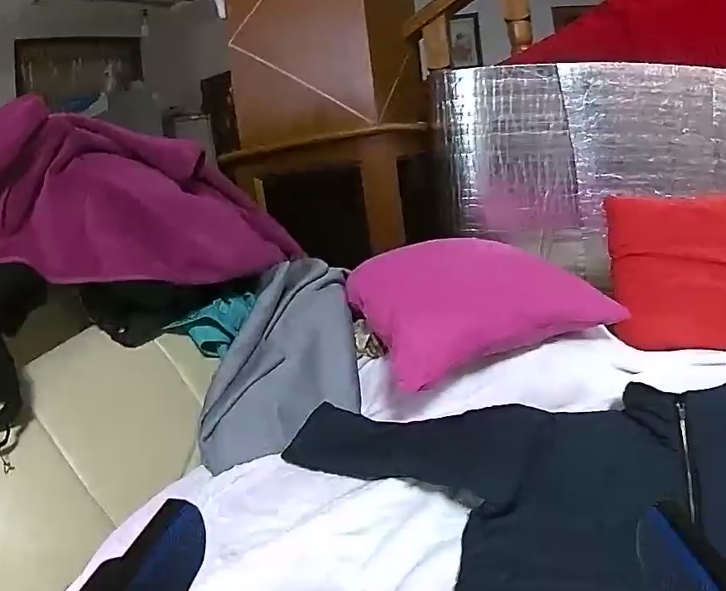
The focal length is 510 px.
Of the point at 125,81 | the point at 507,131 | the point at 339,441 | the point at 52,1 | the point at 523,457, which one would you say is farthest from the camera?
the point at 125,81

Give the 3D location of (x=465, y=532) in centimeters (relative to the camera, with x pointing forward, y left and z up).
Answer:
(48.0, -10.4, -24.5)

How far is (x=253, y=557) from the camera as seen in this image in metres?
0.50

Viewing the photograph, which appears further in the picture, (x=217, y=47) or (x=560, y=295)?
(x=217, y=47)

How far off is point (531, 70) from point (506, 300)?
628mm

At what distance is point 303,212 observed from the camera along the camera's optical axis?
1.18 metres

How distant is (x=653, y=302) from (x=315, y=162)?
77.5 cm

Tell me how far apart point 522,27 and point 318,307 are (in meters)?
0.84

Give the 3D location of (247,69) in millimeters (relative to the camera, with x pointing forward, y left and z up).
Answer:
(1113, 282, 543)

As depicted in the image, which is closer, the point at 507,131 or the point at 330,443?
the point at 330,443

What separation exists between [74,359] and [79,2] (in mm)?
4512

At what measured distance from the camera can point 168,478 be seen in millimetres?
661

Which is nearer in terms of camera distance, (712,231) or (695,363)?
(695,363)

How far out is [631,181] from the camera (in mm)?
1031

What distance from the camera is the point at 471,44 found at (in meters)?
4.14

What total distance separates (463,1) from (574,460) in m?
1.11

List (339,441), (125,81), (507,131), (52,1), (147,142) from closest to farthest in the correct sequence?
(339,441) < (147,142) < (507,131) < (52,1) < (125,81)

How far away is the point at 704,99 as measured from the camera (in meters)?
0.88

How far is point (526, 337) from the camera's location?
73.8 cm

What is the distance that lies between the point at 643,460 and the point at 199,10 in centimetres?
537.8

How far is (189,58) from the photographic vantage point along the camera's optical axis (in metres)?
4.66

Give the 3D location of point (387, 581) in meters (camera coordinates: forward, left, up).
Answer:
(0.439, -0.019, -0.276)

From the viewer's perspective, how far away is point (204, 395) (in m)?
0.77
